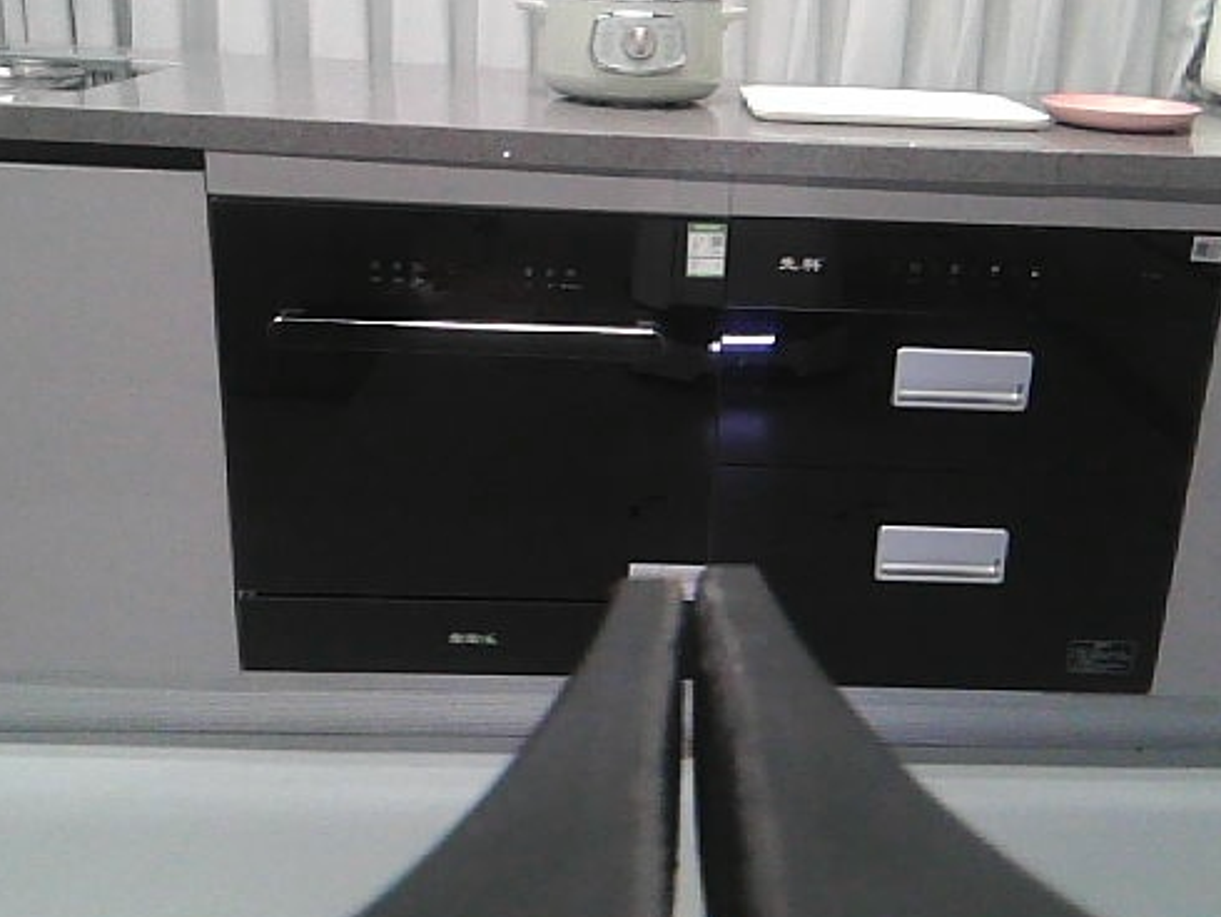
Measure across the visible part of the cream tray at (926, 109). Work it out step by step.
Actual size ≈ 40.0 cm
Endpoints: (743, 103), (1047, 113)
Size in pixels = √((1047 − 743)² + (113 − 103)²) = 304 px
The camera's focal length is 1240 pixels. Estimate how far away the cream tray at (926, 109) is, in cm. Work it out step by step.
Distance from the camera = focal length × actual size ÷ size in pixels = 1240 × 40.0 ÷ 304 = 163.2 cm
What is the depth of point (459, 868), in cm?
7.2
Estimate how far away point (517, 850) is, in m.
0.072
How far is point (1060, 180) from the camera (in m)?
1.405
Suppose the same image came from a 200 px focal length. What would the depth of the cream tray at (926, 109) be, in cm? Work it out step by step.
Distance from the camera = focal length × actual size ÷ size in pixels = 200 × 40.0 ÷ 304 = 26.3 cm
